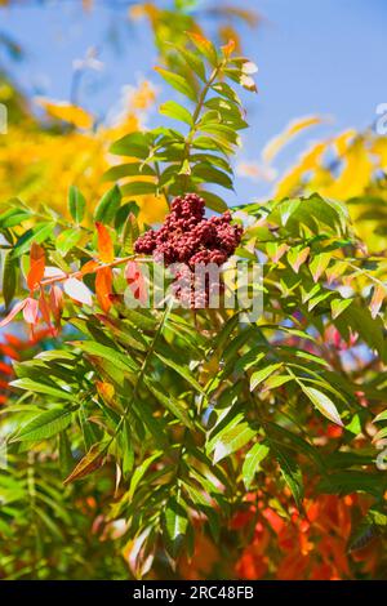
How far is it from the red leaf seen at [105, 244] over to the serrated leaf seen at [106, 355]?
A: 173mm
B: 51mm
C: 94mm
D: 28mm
C

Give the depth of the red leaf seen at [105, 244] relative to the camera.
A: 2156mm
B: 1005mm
B

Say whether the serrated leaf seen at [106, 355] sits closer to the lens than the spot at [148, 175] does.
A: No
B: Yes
B

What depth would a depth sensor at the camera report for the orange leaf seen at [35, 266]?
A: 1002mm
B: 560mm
A

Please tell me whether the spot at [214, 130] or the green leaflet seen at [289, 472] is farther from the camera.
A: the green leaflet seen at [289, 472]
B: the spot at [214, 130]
B

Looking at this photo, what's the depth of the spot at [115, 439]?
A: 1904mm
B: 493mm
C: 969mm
C

